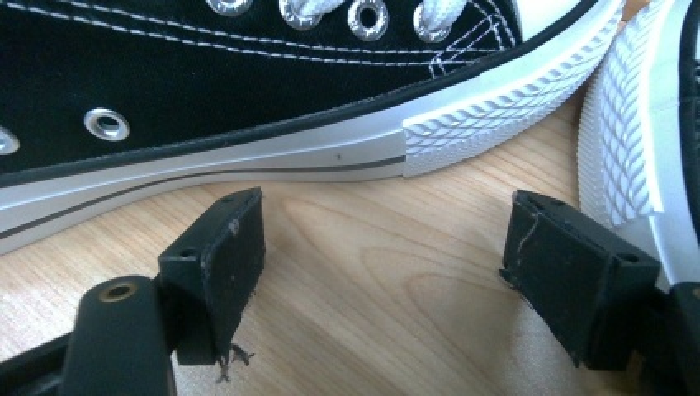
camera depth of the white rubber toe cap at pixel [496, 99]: 9.2cm
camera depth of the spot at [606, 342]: 6.5cm
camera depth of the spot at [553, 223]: 7.4cm
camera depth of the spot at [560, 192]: 11.6cm
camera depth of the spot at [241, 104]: 8.3cm
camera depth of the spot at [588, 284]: 6.6cm
